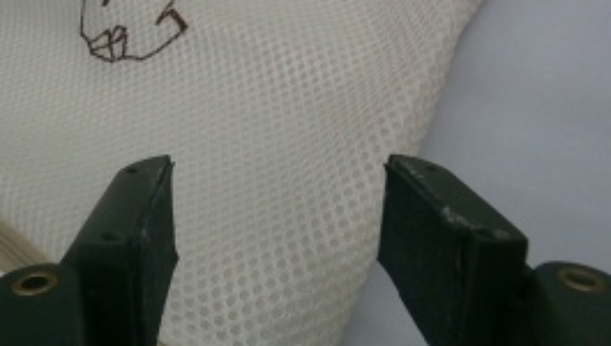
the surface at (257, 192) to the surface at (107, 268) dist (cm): 10.5
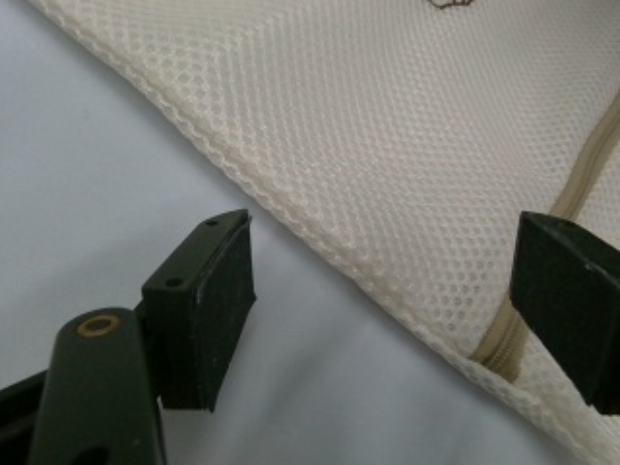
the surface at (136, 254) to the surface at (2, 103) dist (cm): 5.5
